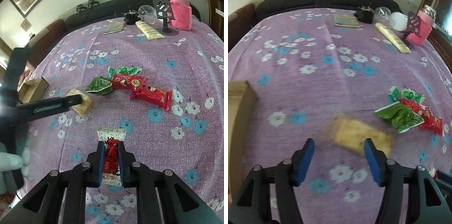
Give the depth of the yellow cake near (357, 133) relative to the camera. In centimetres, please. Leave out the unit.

13.3

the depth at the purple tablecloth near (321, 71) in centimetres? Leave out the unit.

16.7

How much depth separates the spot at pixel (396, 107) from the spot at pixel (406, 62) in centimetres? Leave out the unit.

7.6

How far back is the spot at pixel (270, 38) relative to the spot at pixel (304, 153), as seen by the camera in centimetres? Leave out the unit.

12.2

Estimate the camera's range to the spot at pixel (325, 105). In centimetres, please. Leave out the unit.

14.6

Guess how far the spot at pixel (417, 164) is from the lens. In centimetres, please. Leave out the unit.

12.4

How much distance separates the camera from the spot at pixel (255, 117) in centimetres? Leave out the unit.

12.7

